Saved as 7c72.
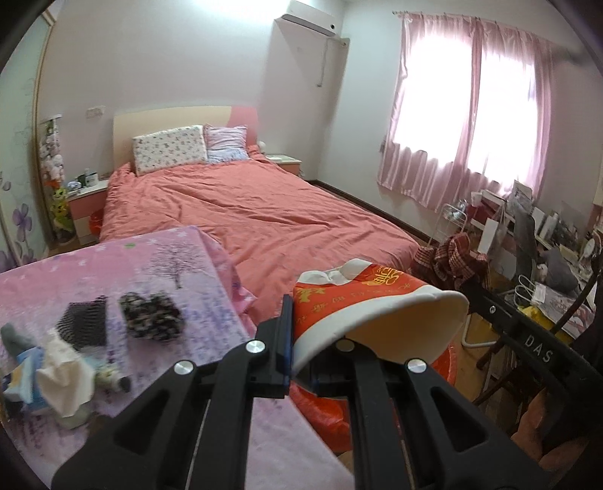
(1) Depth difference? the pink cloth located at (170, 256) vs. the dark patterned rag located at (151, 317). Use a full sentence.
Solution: Measured from the camera, the pink cloth located at (170, 256) sits behind the dark patterned rag located at (151, 317) by 0.15 metres.
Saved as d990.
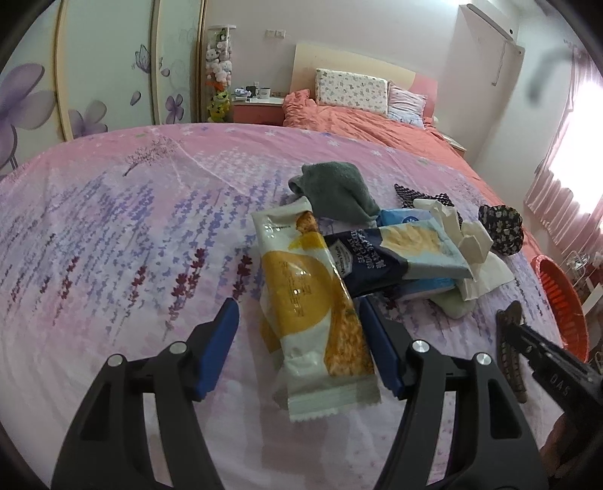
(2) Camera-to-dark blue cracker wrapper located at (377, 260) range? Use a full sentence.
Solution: The range from the camera to the dark blue cracker wrapper located at (377, 260) is 0.14 metres.
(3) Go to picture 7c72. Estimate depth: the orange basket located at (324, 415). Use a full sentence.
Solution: The distance from the camera to the orange basket located at (324, 415) is 0.19 metres.
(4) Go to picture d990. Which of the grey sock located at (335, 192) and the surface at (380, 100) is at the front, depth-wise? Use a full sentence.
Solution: Between the grey sock located at (335, 192) and the surface at (380, 100), the lens is nearest to the grey sock located at (335, 192).
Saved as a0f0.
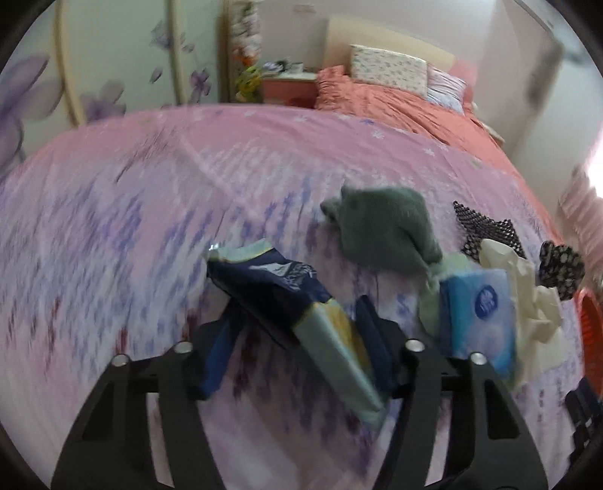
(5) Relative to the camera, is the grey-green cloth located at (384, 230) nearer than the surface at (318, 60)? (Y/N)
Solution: Y
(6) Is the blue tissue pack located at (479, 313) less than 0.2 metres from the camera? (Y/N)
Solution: Y
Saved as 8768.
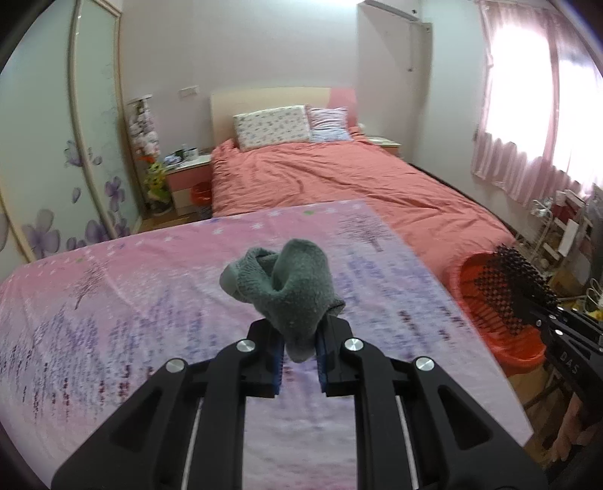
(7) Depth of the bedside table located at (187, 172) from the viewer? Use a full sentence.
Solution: The z-distance from the camera to the bedside table located at (187, 172) is 1.77 metres.
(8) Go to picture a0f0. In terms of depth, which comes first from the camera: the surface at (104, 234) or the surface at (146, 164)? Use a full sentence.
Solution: Comparing the surface at (104, 234) and the surface at (146, 164), the smaller distance from the camera belongs to the surface at (104, 234).
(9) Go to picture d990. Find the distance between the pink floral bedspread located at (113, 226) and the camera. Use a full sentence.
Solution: The camera sees the pink floral bedspread located at (113, 226) at a depth of 0.18 metres.
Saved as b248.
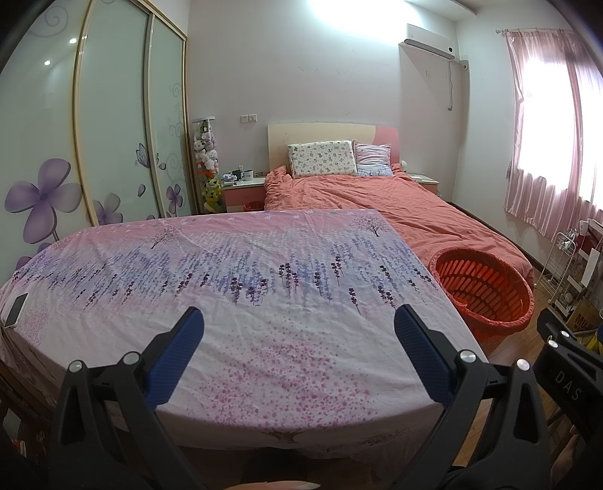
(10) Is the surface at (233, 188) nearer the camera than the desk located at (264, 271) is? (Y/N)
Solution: N
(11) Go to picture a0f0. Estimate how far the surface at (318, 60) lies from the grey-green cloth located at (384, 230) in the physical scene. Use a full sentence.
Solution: As the crow flies, the grey-green cloth located at (384, 230) to the surface at (318, 60) is 2.20 metres.
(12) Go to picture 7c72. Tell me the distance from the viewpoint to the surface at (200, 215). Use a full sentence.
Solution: The range from the camera to the surface at (200, 215) is 1.08 metres.
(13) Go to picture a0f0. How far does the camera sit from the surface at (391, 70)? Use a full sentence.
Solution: The camera sees the surface at (391, 70) at a depth of 1.37 metres.
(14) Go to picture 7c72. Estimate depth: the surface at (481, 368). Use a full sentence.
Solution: The depth at the surface at (481, 368) is 0.92 metres.
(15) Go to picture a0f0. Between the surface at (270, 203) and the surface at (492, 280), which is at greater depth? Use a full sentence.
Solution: Between the surface at (270, 203) and the surface at (492, 280), the more distant from the lens is the surface at (270, 203).
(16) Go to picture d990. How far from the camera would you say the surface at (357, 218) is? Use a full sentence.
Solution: The surface at (357, 218) is at a depth of 0.21 metres.
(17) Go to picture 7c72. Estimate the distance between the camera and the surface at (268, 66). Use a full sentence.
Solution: The distance between the lens and the surface at (268, 66) is 2.03 metres.
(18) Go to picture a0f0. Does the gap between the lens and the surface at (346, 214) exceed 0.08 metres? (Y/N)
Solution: Y
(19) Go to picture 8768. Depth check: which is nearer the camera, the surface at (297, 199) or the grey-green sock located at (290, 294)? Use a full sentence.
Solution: Of the surface at (297, 199) and the grey-green sock located at (290, 294), the camera is closer to the grey-green sock located at (290, 294).
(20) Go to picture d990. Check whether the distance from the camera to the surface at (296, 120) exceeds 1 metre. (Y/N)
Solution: Y
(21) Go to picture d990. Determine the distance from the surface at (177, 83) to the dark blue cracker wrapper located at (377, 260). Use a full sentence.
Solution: The actual distance between the surface at (177, 83) and the dark blue cracker wrapper located at (377, 260) is close to 2.03 metres.
